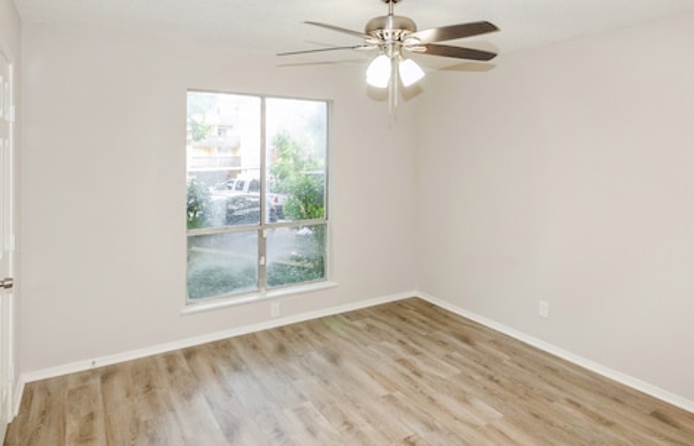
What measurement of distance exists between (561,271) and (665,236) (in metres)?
0.85

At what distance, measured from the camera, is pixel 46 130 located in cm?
331

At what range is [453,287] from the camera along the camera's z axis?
193 inches

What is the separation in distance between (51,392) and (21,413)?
0.28 m

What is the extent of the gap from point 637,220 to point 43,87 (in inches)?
171

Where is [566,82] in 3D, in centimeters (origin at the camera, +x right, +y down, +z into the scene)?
(177, -113, 365)

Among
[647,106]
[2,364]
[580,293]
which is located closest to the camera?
[2,364]

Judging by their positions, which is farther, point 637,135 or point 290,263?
point 290,263

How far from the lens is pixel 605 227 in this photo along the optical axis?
3.50 metres

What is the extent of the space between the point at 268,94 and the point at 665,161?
10.5 ft

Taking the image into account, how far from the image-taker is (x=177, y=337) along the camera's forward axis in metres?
4.02

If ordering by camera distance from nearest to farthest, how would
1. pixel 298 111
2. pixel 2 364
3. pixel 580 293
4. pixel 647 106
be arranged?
pixel 2 364 < pixel 647 106 < pixel 580 293 < pixel 298 111

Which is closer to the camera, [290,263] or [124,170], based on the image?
[124,170]

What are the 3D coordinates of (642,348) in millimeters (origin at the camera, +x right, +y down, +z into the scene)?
(2110, 893, 3345)

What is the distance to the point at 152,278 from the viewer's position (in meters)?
3.86

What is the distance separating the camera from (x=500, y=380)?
3.48m

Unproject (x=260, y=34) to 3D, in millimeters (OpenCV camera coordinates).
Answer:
(-661, -1449, 3474)

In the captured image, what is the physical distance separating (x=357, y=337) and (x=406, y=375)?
796mm

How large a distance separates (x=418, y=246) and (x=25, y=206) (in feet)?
12.3

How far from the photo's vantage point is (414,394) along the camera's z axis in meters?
3.30

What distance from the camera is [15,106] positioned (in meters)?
3.00

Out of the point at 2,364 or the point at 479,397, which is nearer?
the point at 2,364

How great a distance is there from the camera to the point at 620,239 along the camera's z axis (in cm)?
342
